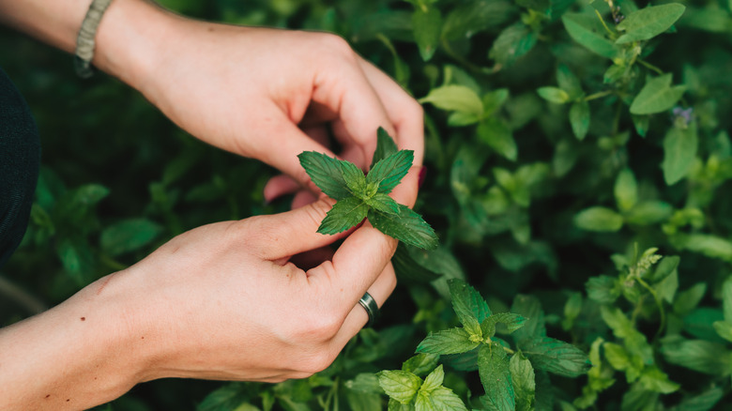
> how far is the green leaf at <556, 357> from the mint sprig at <369, 193> in real life
Give it in centimeters. Just the number.
10
